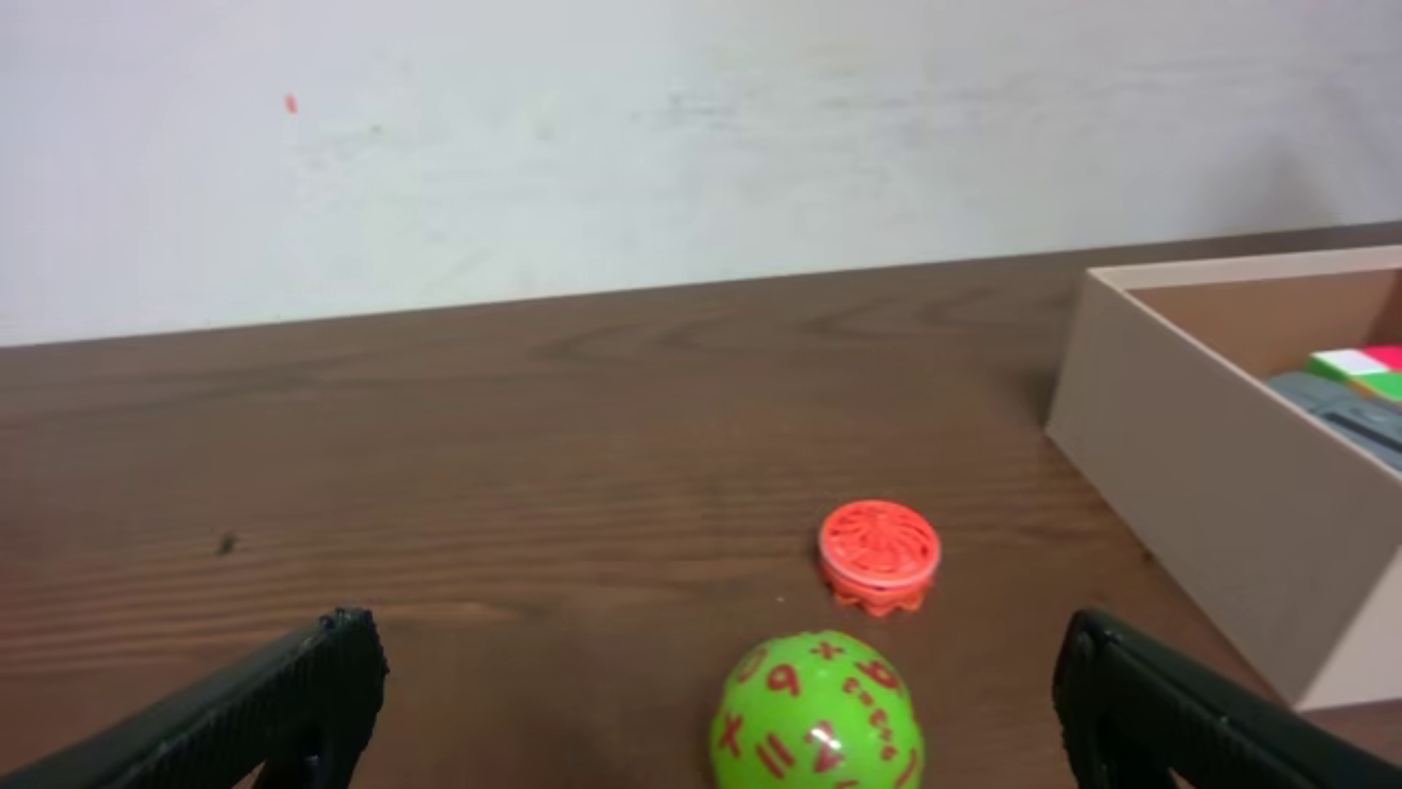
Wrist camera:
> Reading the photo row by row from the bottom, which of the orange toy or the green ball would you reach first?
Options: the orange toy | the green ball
the green ball
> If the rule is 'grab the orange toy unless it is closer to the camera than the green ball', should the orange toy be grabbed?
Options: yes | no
yes
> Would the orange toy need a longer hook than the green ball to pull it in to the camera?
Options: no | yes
yes
